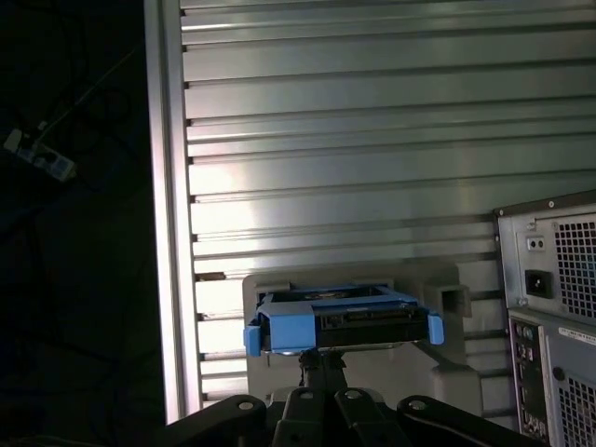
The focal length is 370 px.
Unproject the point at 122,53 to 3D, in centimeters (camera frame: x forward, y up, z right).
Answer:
(118.6, 56.8, -57.0)

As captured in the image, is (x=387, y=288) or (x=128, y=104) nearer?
(x=387, y=288)

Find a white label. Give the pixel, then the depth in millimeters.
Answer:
[583, 336], 269 millimeters

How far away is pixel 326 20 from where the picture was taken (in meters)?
0.39

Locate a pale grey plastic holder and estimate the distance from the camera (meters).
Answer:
[438, 298], 0.329 meters

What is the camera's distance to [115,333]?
114.5 centimetres

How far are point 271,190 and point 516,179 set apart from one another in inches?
10.06

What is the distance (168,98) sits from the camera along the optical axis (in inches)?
14.99

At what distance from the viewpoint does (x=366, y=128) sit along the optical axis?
0.38 metres

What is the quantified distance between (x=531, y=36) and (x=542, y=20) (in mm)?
22

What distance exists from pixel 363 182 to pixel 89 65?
1.20 meters

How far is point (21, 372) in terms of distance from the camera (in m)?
1.13

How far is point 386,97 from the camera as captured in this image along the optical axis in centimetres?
38.2

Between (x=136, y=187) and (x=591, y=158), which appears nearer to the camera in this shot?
(x=591, y=158)

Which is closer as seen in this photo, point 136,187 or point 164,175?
point 164,175

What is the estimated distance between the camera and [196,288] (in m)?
0.37

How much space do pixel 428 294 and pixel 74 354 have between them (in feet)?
3.90

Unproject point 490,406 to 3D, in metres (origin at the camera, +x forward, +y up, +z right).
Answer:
(0.369, -0.181, 0.195)

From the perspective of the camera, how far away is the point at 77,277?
114.5 cm
